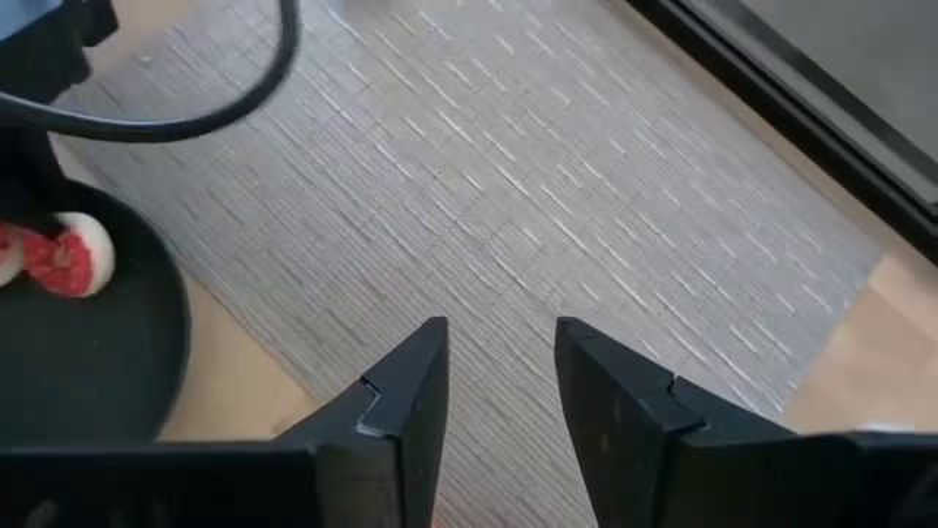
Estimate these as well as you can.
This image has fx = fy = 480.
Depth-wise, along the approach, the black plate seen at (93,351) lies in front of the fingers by 13.8 cm.
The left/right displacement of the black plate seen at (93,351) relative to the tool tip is 22.3 cm to the left.
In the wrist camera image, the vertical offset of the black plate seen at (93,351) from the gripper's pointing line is 8.4 cm down.
